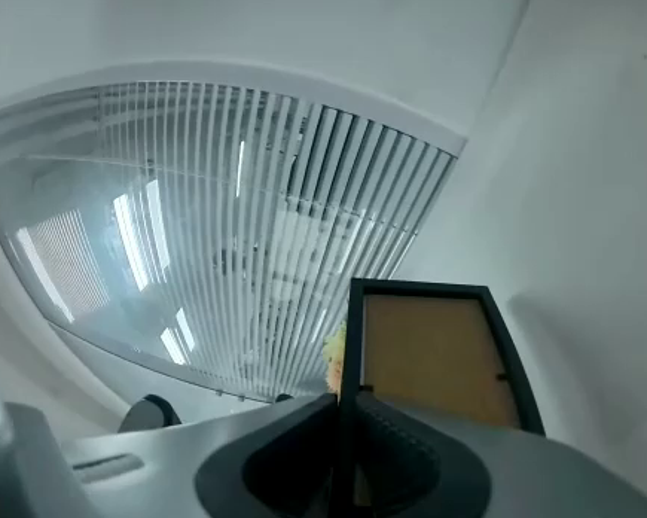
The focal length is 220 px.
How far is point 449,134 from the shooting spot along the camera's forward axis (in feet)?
0.88

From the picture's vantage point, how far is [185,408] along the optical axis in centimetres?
109.5

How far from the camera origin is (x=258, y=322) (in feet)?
2.01

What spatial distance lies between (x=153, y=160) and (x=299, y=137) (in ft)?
1.00

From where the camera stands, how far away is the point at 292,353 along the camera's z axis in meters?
0.69

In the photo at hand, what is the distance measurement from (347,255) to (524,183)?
0.33 m

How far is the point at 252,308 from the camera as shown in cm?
58.0

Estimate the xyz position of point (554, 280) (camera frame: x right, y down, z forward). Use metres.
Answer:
(0.165, 0.011, 0.114)

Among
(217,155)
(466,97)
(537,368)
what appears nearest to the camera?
(537,368)

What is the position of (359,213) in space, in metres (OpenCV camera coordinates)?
(0.063, -0.082, 0.398)

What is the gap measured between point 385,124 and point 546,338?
0.993 ft

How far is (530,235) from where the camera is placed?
0.474 ft

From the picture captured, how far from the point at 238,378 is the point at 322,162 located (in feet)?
2.91

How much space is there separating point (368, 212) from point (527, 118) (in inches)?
10.81

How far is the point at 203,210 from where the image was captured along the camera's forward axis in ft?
1.43

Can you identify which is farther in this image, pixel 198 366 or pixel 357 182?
pixel 198 366

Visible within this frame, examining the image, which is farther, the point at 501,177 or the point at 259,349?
the point at 259,349

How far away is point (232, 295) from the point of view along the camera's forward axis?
0.56 meters

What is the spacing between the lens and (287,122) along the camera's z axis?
33.4 cm

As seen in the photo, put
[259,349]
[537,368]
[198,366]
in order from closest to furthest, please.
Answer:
[537,368] < [259,349] < [198,366]

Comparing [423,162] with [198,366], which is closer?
[423,162]

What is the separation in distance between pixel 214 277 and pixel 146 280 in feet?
0.81

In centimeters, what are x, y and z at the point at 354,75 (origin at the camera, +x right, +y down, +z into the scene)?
(3.6, -24.6, 25.7)
